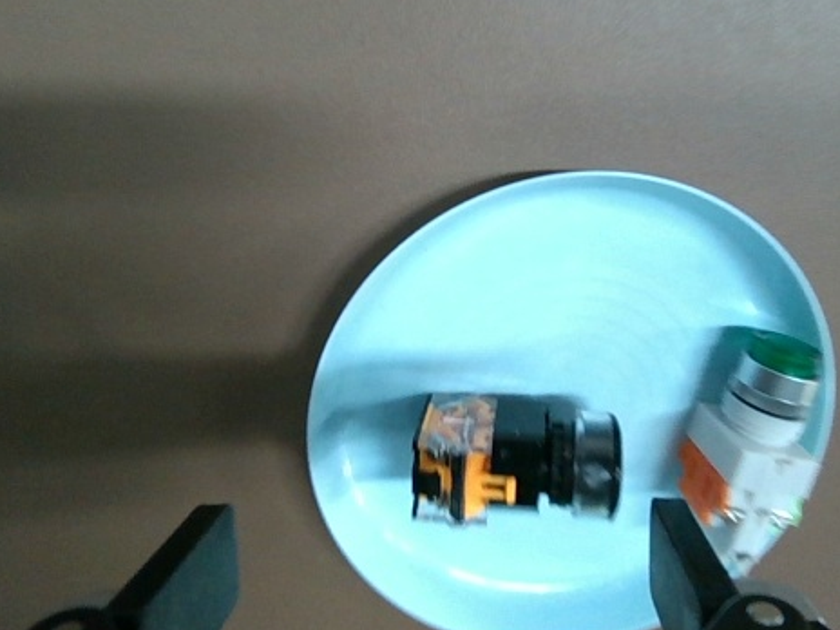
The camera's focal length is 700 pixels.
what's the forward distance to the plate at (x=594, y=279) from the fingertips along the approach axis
8.2 centimeters.

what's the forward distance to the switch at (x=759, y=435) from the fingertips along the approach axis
7.4 centimeters.

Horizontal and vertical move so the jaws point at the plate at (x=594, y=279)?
Right: 4.6 centimeters, up: 4.6 centimeters.

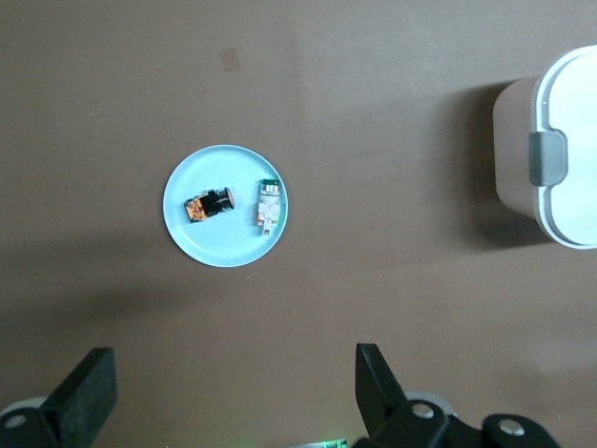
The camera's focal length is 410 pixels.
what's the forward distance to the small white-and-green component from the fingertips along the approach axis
42.8 centimeters.

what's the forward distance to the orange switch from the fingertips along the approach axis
43.0 centimeters.

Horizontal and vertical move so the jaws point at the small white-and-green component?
Right: 1.4 centimeters, up: 1.6 centimeters.

